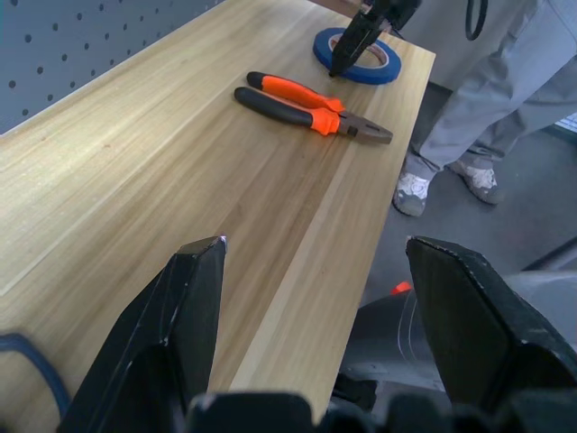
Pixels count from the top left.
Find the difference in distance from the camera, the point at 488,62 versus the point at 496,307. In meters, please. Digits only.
0.891
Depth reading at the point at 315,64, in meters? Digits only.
0.419
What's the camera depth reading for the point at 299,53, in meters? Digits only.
0.427
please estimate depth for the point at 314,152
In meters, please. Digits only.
0.327
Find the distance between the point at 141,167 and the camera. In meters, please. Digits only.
0.272
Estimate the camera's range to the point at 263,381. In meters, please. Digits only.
0.205
